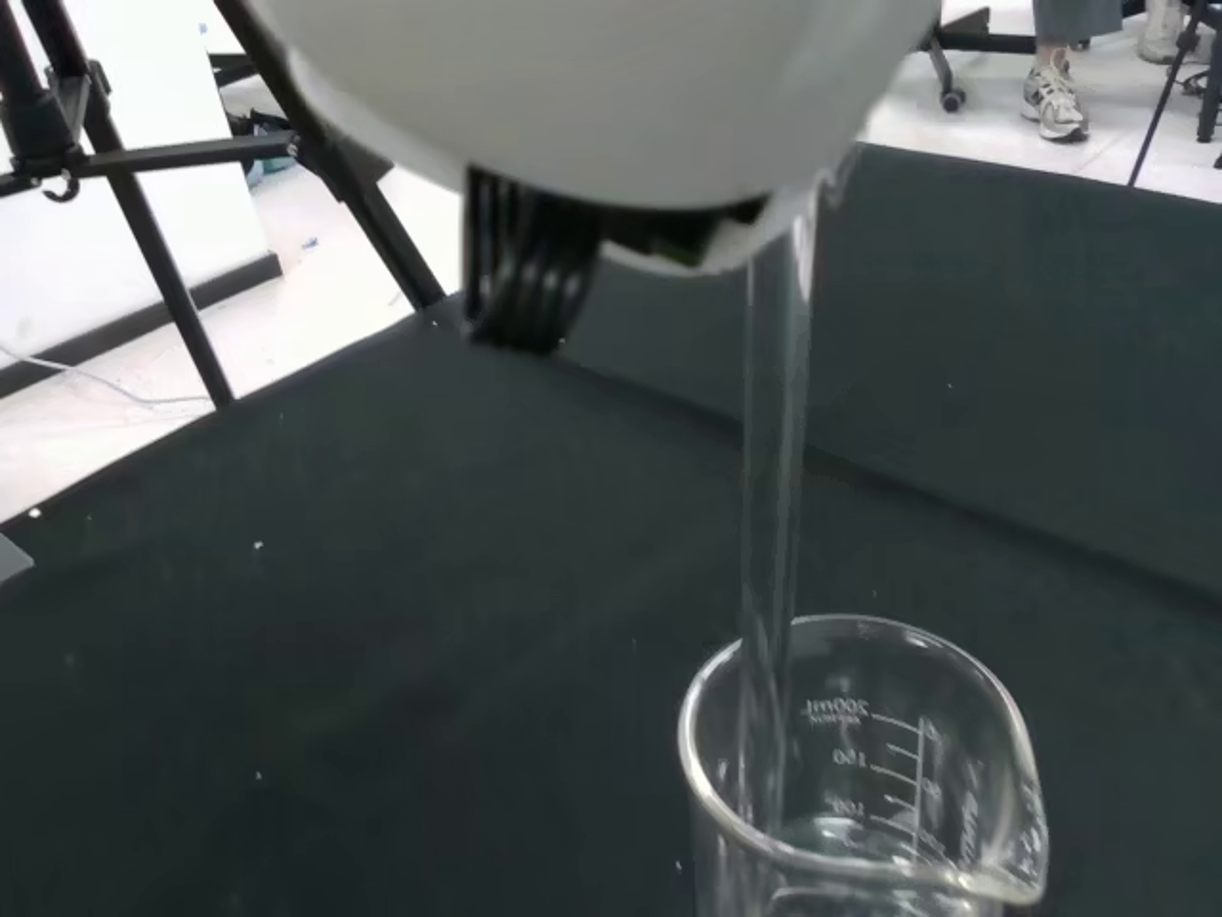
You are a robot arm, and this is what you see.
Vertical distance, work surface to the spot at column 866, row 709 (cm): 7.7
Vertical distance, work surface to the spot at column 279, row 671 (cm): 0.0
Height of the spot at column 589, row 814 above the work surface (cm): 0.0
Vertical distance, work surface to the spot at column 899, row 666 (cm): 9.2
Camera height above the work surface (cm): 27.6
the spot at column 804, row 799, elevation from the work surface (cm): 5.0
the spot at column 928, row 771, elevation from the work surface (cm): 6.5
